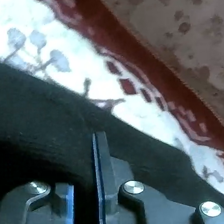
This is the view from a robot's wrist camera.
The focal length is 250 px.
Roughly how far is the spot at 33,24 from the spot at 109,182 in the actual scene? 20.8 centimetres
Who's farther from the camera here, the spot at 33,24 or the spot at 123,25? the spot at 123,25
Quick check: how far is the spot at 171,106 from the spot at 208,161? 10.5 centimetres
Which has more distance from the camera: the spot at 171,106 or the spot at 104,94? the spot at 171,106
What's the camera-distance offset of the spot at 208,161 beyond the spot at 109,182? 27.2 centimetres
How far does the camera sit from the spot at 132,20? 40.2 centimetres
